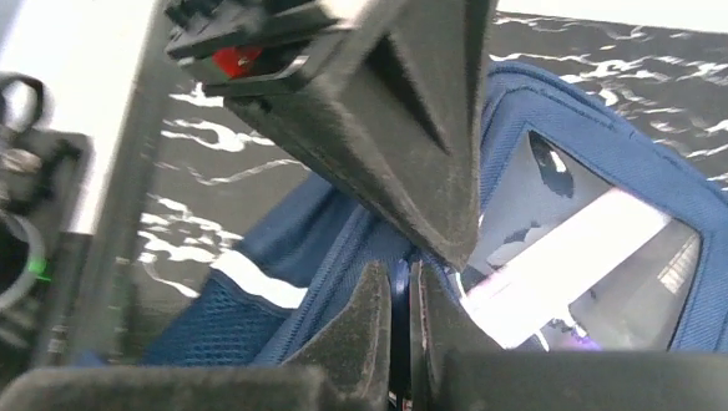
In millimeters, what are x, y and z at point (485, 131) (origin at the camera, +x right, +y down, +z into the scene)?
(45, -27, 194)

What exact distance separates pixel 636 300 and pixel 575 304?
0.024 meters

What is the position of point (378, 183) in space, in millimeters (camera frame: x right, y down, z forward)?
(4, -5, 122)

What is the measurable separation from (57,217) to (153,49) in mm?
148

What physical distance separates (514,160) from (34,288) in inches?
10.53

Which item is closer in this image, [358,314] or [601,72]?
[358,314]

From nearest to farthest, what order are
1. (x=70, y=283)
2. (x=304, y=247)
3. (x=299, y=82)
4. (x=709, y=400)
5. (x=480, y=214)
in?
(x=709, y=400) → (x=299, y=82) → (x=480, y=214) → (x=304, y=247) → (x=70, y=283)

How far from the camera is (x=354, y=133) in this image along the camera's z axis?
0.110m

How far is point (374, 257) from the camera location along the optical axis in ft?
0.603

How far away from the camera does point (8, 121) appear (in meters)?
0.248

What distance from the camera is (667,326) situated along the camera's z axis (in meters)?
0.180

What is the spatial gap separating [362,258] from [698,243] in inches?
5.00

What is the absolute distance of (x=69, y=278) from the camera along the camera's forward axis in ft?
1.051

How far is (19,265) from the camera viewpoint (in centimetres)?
29.6

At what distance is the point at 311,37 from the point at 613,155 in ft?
0.467

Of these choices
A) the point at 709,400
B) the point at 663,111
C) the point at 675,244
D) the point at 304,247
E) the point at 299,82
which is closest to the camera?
the point at 709,400

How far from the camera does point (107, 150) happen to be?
0.367m

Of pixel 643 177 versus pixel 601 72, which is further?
pixel 601 72

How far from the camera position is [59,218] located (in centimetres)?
33.9

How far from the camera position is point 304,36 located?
0.098 meters

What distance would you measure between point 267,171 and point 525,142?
213 mm

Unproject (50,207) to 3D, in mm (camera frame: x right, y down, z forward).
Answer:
(-188, 1, 342)

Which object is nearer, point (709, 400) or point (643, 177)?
point (709, 400)
